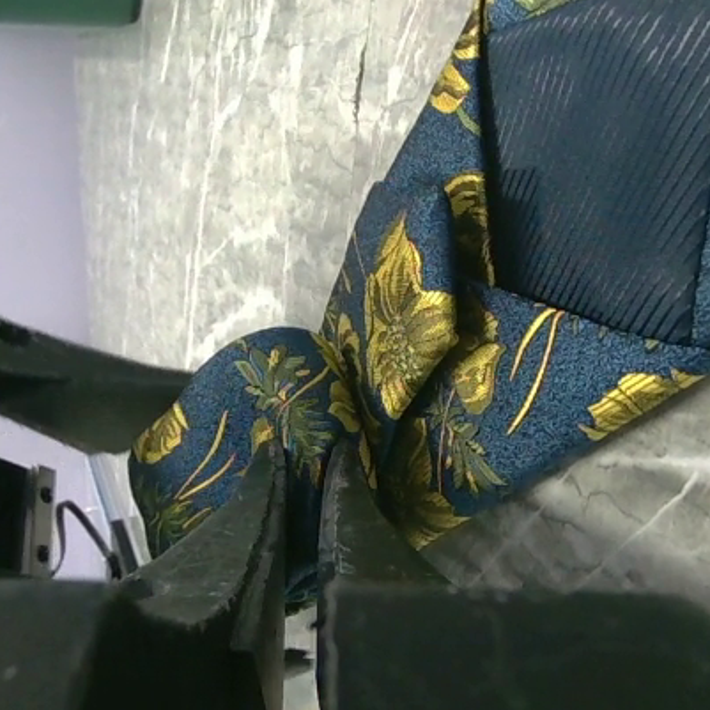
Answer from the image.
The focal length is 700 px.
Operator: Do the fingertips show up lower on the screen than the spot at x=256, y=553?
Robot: No.
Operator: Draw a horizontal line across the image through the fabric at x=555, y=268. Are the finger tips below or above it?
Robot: Below.
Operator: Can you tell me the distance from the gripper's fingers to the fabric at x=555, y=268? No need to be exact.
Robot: Approx. 7 cm.
